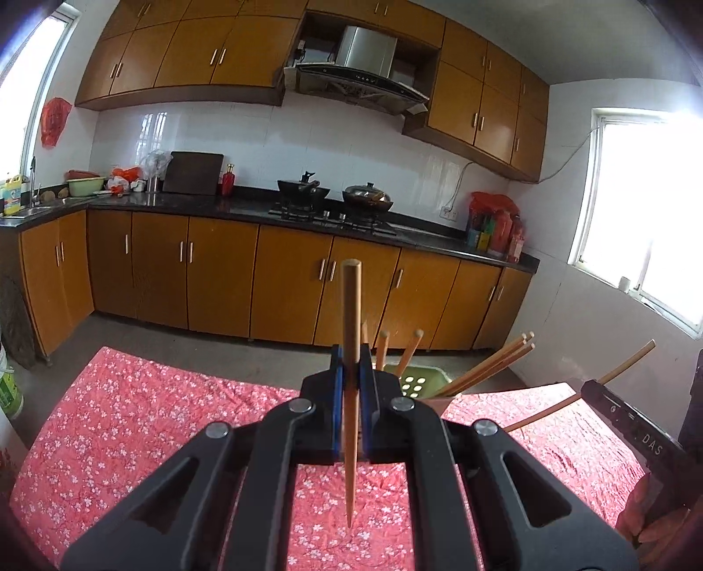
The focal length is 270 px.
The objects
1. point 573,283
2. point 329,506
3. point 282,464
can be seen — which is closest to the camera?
point 282,464

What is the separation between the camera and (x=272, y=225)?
4.186 feet

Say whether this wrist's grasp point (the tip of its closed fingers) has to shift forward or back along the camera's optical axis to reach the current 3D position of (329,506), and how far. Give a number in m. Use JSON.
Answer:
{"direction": "forward", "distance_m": 0.124}

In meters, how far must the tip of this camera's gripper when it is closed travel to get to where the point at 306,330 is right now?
1.463

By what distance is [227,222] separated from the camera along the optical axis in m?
1.218

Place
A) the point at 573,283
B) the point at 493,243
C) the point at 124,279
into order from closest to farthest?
the point at 124,279 → the point at 573,283 → the point at 493,243

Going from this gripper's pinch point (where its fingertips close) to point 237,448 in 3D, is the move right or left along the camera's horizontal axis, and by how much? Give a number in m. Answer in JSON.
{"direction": "left", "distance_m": 0.034}

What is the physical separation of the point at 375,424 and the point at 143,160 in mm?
2270

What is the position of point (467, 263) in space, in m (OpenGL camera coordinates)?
(0.735, 0.144, -1.589)

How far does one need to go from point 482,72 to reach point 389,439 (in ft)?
7.218

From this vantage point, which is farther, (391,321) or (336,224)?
(391,321)

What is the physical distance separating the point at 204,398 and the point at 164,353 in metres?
1.178

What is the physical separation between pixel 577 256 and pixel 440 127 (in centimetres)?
133.1

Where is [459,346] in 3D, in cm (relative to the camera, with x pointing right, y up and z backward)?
(81.3, -44.9, -187.1)

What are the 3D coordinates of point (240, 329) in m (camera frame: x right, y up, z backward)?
(-0.635, -0.249, -1.465)

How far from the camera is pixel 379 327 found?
164.9 centimetres

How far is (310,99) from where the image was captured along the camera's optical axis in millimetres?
1536

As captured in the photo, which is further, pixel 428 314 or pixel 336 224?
pixel 428 314

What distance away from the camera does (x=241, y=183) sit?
1.665m

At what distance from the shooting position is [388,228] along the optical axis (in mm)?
1699

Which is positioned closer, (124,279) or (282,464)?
(282,464)

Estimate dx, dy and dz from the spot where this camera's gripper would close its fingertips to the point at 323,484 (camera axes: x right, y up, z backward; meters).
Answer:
(-0.036, -0.227, -0.155)

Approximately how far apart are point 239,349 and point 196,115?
5.389 ft

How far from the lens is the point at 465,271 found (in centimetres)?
161.1

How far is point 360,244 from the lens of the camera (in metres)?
1.411

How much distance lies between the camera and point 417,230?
200.8 centimetres

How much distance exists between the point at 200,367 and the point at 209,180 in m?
1.200
